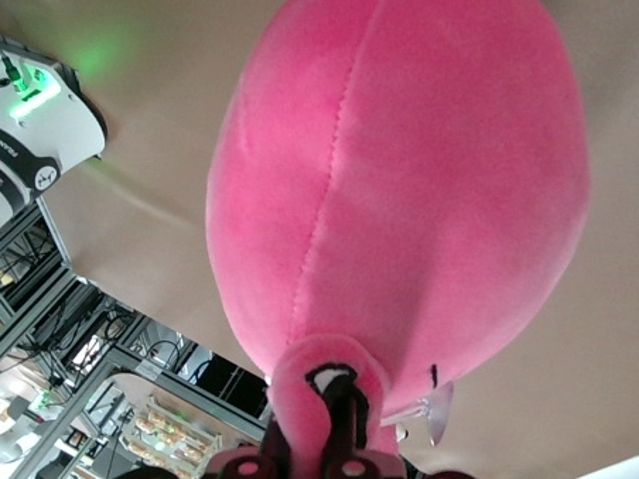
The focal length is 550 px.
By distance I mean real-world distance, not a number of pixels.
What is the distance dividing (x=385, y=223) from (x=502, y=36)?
0.234 feet

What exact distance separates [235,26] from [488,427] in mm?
820

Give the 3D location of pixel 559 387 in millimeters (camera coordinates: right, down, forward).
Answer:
(351, 218, 781)

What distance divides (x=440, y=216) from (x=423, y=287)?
2.1 cm

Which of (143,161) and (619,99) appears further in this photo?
(143,161)

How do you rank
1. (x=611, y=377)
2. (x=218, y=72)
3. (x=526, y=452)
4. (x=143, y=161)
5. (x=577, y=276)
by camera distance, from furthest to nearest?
(x=526, y=452)
(x=143, y=161)
(x=611, y=377)
(x=218, y=72)
(x=577, y=276)

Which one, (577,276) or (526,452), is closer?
(577,276)

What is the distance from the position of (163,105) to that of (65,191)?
491 millimetres

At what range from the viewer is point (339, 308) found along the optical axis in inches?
6.07

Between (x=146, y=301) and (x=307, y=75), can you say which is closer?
(x=307, y=75)

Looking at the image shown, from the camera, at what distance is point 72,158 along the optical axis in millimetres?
823

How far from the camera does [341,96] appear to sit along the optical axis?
16.1cm

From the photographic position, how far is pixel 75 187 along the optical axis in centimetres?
106.8

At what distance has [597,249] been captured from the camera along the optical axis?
549mm

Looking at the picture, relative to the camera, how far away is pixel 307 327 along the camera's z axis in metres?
0.15

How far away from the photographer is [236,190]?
0.559 ft

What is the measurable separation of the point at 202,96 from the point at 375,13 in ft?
1.78

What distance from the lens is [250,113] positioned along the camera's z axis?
171 mm

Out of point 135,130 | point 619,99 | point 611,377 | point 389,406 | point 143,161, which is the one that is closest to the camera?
point 389,406

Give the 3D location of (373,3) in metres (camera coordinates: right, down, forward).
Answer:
(0.017, -0.072, 0.168)

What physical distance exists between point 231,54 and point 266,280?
1.605ft

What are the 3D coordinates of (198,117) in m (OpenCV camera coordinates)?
(-0.154, -0.156, 0.711)

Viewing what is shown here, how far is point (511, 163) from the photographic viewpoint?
0.541 ft
